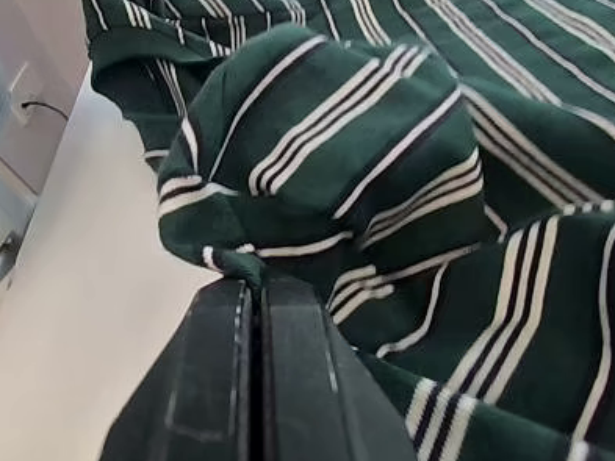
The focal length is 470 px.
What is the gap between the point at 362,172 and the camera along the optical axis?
111mm

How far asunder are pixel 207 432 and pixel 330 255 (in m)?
0.064

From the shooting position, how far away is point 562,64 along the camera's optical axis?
22.3cm

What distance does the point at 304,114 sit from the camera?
0.375 ft

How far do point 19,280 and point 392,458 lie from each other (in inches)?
9.68

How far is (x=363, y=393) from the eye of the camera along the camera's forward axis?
0.063 m

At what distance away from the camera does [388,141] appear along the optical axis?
0.115 m

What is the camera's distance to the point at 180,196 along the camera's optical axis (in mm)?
102

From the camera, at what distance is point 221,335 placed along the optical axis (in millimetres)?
68

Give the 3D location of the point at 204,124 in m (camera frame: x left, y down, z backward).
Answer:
(0.024, -0.024, -0.109)

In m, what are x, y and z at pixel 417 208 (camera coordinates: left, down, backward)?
(-0.026, -0.005, -0.121)

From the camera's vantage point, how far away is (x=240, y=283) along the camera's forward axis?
8.5cm

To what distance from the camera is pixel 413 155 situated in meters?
0.116

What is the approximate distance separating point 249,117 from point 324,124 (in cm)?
1.7

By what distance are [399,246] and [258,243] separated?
3.9cm

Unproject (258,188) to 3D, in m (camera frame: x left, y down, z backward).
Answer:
(0.011, -0.009, -0.107)

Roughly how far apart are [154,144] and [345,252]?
168mm

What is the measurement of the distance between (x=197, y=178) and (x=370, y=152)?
0.040m
